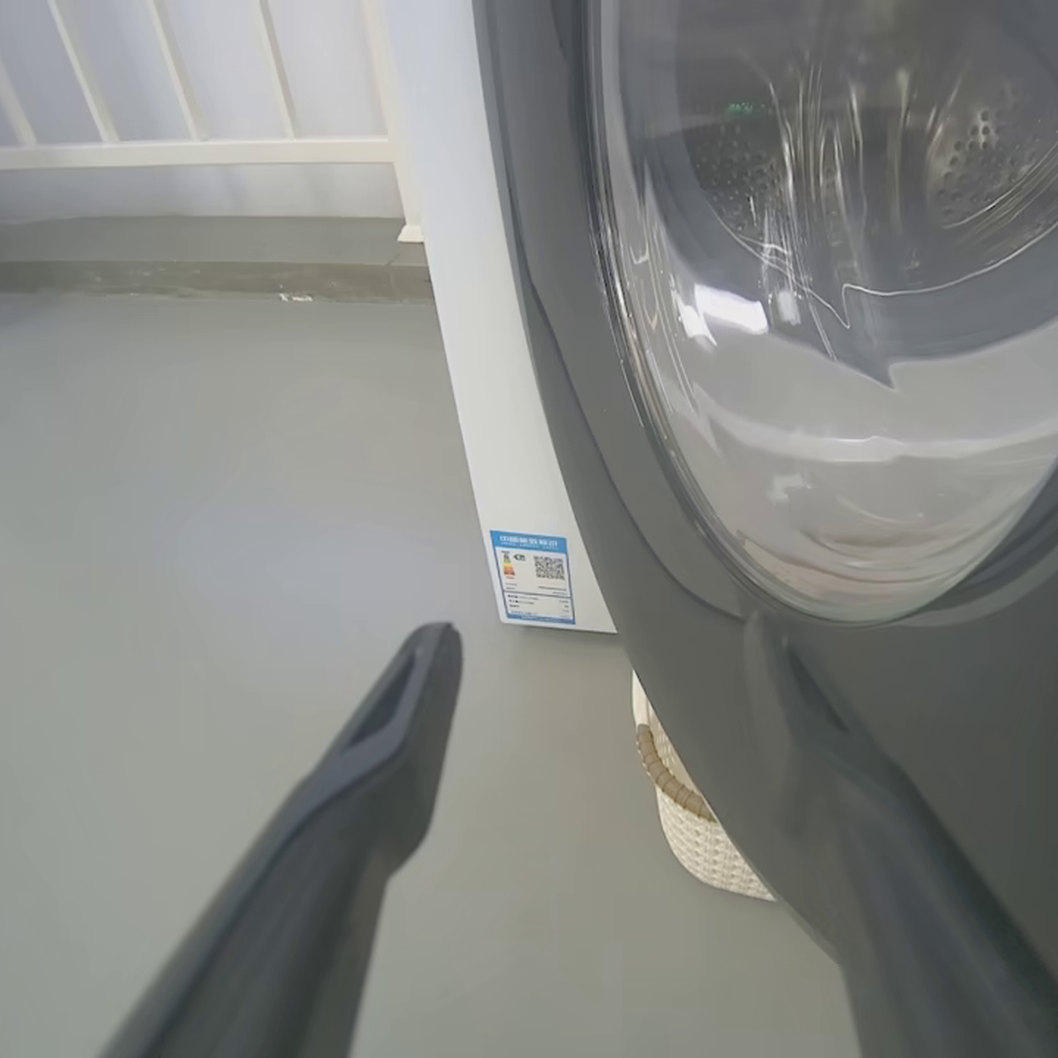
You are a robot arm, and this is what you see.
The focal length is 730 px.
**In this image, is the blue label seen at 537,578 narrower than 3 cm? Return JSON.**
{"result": false}

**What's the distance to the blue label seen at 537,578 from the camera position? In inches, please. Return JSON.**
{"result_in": 24.4}

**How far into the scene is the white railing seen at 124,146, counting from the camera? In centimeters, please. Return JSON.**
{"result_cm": 124.8}

